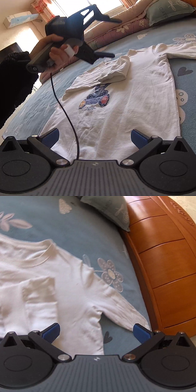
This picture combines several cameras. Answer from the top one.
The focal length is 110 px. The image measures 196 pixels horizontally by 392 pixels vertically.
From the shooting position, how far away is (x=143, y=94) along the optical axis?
230mm

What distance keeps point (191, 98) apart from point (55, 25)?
331 millimetres

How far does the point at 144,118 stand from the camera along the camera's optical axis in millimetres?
184

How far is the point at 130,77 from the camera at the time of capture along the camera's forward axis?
1.009ft

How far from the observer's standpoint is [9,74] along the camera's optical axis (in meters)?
0.19

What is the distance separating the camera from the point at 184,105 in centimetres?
15.1

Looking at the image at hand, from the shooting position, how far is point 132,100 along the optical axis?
238 mm

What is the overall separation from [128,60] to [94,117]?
246mm

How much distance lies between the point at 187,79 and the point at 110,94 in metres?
0.20

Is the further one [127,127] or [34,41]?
[34,41]

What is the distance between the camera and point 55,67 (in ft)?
0.72

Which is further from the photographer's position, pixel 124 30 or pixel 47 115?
pixel 124 30

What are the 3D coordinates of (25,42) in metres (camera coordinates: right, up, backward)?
(-1.650, 1.298, -1.954)

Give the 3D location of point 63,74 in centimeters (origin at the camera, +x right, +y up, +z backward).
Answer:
(-31.5, 22.0, -99.1)

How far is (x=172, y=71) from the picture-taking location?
0.23 m

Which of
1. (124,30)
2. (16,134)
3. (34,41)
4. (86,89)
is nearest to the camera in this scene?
(86,89)

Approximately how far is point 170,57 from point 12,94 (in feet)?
1.40

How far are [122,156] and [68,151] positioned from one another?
0.13 metres

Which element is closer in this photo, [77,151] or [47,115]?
[77,151]

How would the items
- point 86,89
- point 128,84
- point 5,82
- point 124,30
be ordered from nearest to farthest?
1. point 5,82
2. point 128,84
3. point 86,89
4. point 124,30

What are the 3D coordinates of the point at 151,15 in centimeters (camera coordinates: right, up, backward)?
(40.2, 62.6, -60.2)

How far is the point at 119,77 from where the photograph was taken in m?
0.33

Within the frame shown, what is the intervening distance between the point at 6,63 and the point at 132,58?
41.1 centimetres
